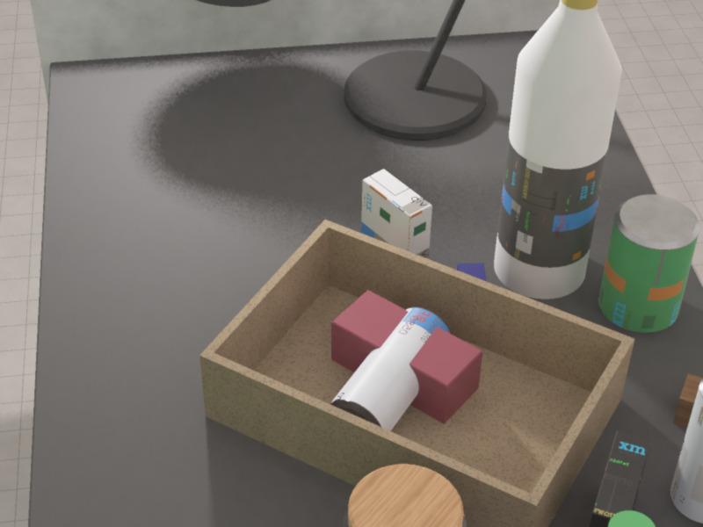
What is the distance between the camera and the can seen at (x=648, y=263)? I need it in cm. 115.0
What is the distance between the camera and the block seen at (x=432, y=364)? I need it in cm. 110.8
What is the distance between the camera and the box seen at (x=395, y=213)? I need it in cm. 121.8
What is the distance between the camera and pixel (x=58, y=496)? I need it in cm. 106.5
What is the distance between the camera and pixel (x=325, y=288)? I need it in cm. 124.6
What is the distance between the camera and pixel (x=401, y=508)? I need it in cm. 92.9
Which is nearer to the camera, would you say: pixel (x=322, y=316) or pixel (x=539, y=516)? pixel (x=539, y=516)
